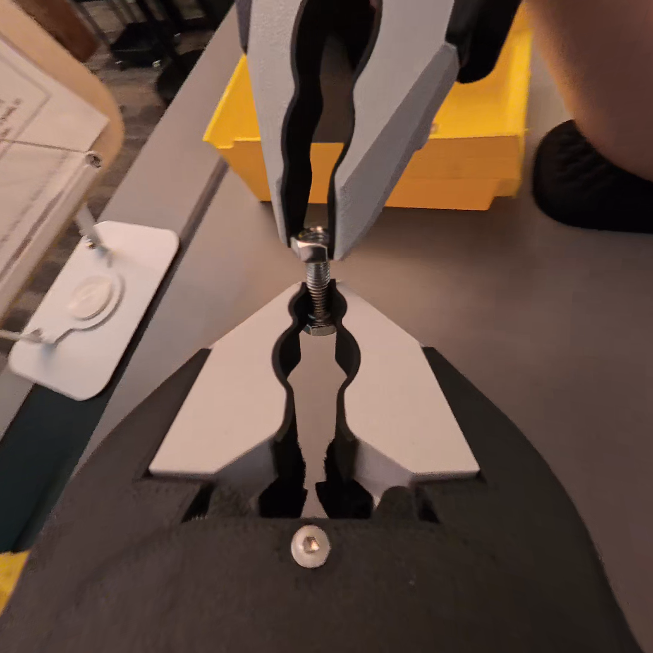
Operator: what depth is the point at (x=563, y=622) at
Robot: 1.8in
Operator: Estimate depth: the point at (x=323, y=515).
Robot: 10.8in
Operator: In this picture, how far from the camera is the point at (x=444, y=275)?
Robot: 12.7in
Operator: Compute the depth of the point at (x=443, y=183) in camera coordinates.
Robot: 12.0in
